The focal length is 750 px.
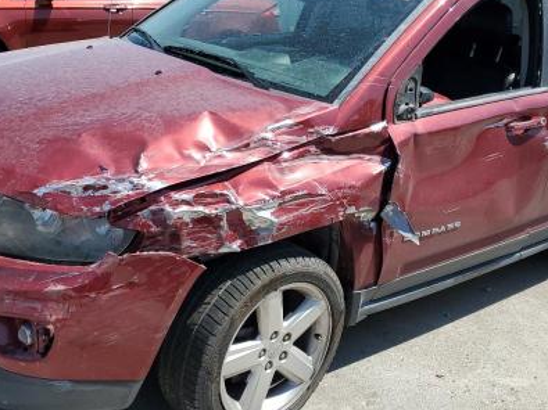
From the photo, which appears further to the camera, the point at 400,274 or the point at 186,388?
the point at 400,274

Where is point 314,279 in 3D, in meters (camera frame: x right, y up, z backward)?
(0.15, -0.28, -2.87)

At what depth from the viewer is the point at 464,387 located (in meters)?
3.46

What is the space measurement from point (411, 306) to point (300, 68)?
5.47ft

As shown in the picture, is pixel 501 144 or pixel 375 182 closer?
pixel 375 182

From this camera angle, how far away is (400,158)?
3.00 m

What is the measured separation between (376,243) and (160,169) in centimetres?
104

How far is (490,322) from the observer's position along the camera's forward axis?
4.12 meters

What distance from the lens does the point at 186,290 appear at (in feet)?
8.23

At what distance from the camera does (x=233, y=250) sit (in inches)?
99.8

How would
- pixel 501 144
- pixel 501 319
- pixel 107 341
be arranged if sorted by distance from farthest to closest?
1. pixel 501 319
2. pixel 501 144
3. pixel 107 341

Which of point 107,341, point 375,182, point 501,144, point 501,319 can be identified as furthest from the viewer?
point 501,319

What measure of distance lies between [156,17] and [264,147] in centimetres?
176

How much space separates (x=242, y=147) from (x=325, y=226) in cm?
53

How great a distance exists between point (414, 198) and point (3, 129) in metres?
1.61

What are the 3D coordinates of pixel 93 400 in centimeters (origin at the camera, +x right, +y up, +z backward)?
(-60, -65, -250)

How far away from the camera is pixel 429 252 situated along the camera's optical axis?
3.35m

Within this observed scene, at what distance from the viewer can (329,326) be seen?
3.07m

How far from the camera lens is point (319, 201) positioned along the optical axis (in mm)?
2737

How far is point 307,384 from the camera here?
3.09m

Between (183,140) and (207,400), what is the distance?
3.08 feet

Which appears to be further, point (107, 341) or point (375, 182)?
point (375, 182)

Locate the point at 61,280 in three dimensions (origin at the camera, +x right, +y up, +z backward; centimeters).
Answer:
(-65, -23, -231)
